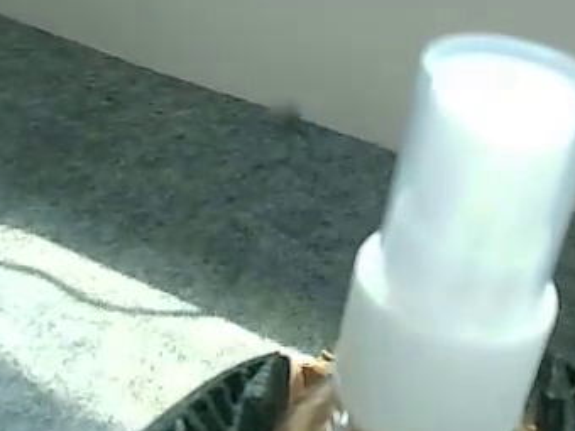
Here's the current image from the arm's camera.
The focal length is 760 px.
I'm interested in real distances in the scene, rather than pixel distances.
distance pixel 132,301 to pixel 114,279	1.2 cm
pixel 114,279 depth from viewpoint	25.5 cm
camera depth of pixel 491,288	8.7 cm
